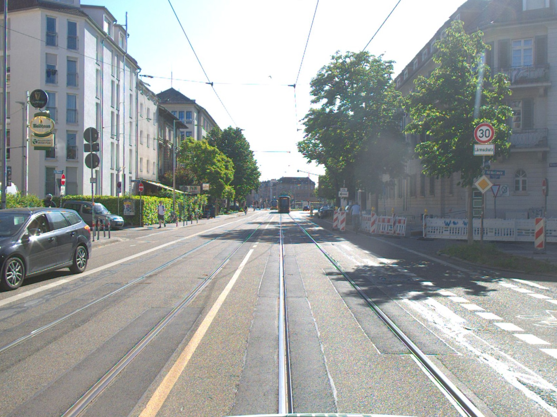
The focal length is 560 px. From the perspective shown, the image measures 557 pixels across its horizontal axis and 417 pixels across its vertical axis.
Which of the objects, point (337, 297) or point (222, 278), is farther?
point (222, 278)

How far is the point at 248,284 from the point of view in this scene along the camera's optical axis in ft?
36.4

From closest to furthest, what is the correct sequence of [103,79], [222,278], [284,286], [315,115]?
[284,286] → [222,278] → [315,115] → [103,79]

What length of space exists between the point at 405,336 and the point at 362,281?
498 cm

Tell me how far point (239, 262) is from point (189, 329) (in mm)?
8108

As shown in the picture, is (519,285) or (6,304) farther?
(519,285)

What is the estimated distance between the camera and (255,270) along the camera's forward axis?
13484 millimetres

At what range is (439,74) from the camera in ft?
60.4

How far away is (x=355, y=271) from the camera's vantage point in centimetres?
1336

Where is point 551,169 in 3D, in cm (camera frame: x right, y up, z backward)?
(1471, 199, -2975)

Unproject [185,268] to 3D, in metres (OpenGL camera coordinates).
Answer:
(-2.30, -1.42, -13.95)

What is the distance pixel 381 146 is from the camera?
36.5 metres

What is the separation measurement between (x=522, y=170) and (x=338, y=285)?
23.7 m

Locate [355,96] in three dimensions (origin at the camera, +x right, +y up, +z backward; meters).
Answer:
(5.74, 7.94, -41.66)

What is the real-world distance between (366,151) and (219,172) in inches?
1614

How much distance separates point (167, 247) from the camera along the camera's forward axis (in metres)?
20.5

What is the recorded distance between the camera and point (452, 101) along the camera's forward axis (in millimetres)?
18122

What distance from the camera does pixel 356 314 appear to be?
8.16 meters

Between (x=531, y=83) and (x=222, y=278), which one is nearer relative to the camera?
(x=222, y=278)

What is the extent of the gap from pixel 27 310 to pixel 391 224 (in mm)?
25119

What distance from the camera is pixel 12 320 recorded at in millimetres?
7854

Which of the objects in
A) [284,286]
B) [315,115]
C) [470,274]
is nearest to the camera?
[284,286]

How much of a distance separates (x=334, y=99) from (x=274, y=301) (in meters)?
37.3
